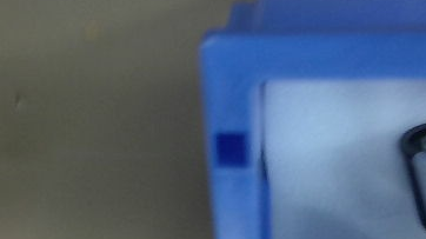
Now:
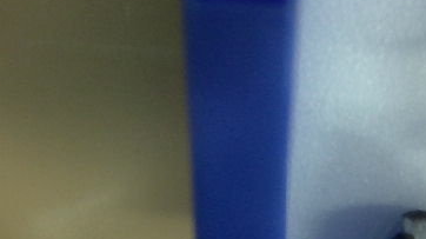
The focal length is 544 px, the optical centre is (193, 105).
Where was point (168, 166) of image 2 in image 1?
out of view
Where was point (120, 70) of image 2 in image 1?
[145, 170]
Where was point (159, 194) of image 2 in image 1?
out of view
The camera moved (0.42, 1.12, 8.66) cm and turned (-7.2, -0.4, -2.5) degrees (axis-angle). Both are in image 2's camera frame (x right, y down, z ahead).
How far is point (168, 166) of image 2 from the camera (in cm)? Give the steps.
In image 1: out of view, so can't triangulate
Estimated depth ≈ 23.7 cm
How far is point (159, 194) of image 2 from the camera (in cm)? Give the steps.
In image 1: out of view, so can't triangulate
Estimated depth ≈ 24.6 cm
